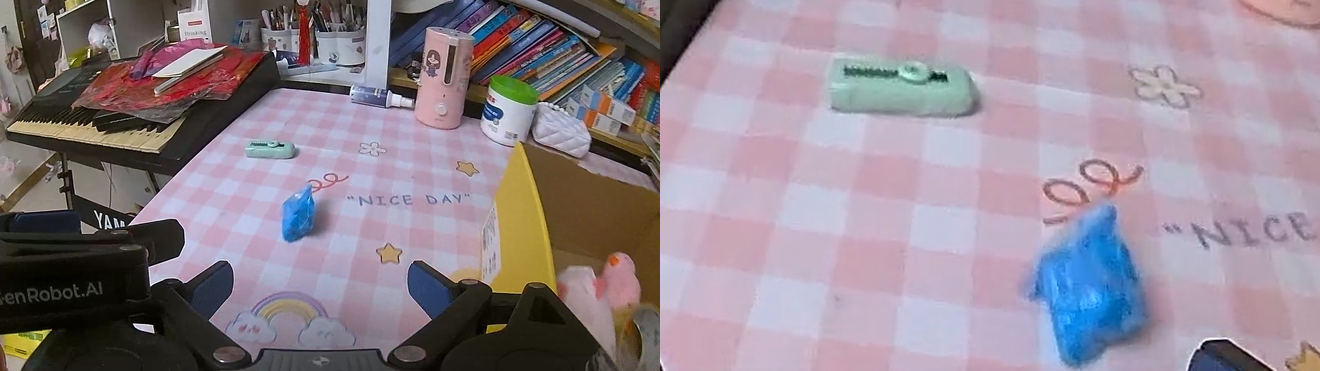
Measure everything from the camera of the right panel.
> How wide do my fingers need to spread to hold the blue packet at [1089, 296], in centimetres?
3.9 centimetres
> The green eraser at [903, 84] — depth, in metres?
0.419 metres
